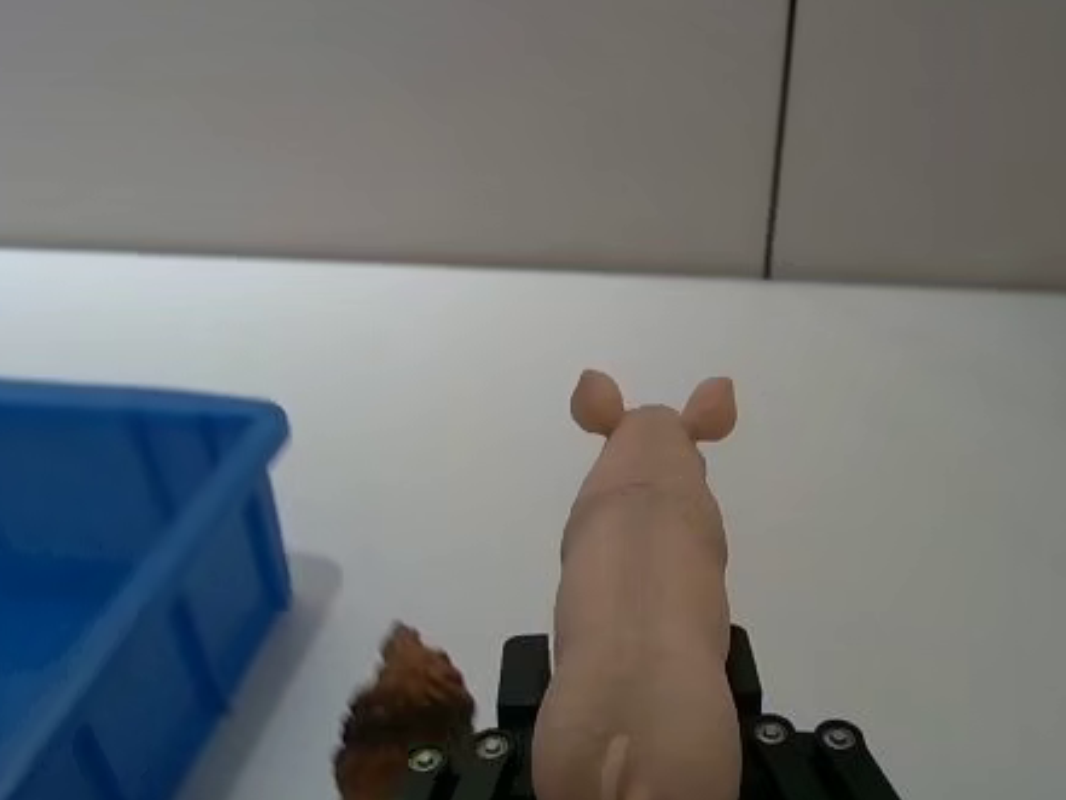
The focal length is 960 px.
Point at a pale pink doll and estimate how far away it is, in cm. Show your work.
Location: (639, 590)
Edge pixels: (556, 608), (730, 617)
Size in the image = √((730 - 556)² + (617 - 608)²) = 174 px
Actual size ≈ 2.8 cm
Depth = focal length · actual size / size in the image = 960 · 2.8 / 174 = 15.4 cm
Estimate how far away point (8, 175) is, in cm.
58.3
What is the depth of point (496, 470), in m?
0.406
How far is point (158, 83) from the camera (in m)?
0.543
